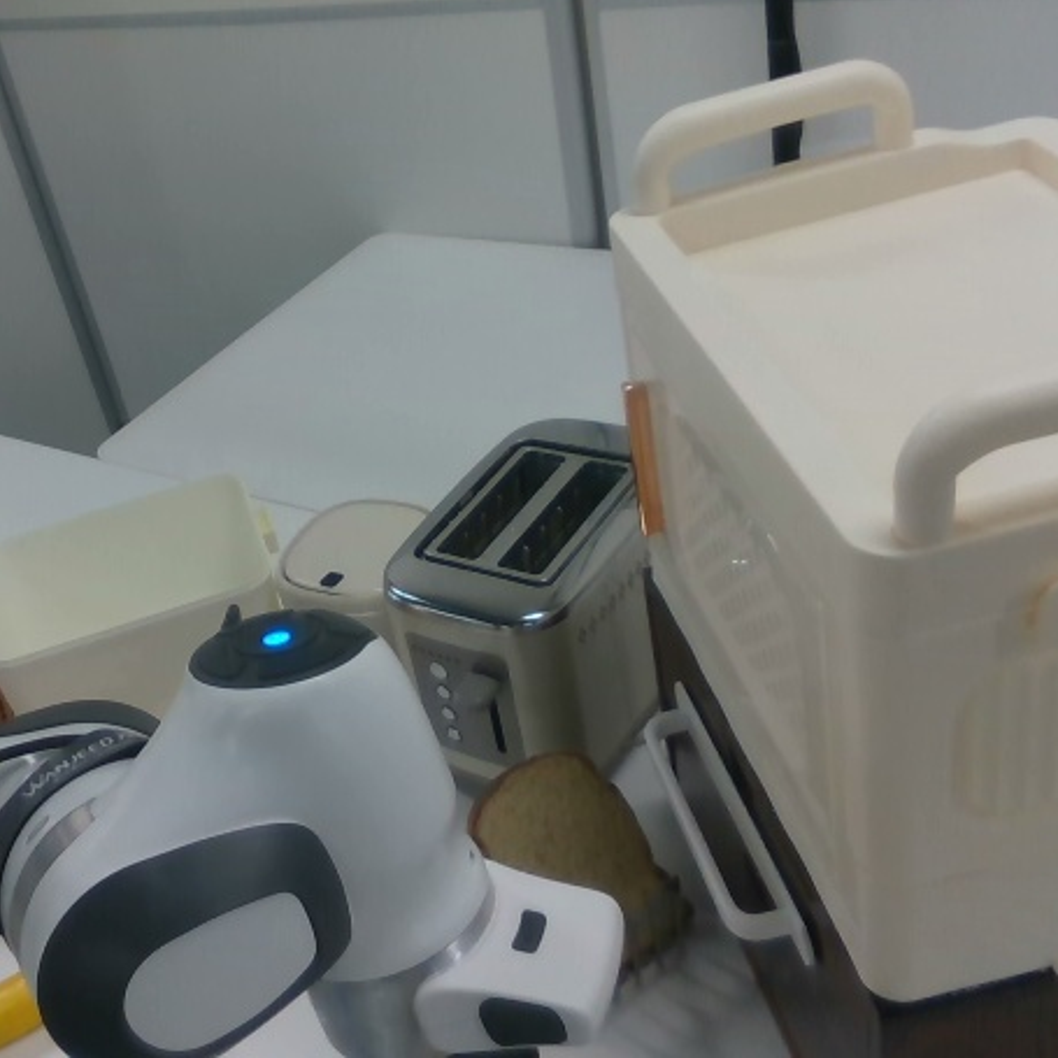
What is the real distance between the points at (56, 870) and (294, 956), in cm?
8.9
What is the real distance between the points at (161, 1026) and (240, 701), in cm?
11.3
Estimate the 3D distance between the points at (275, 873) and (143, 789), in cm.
5.6
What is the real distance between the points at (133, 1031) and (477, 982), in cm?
13.4
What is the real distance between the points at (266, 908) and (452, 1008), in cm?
10.0
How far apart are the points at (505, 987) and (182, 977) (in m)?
0.129
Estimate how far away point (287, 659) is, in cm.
50.8
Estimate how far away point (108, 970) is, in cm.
47.6
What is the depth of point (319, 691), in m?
0.499
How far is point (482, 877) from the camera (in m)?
0.560
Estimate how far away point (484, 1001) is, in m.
0.535
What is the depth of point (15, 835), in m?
0.540
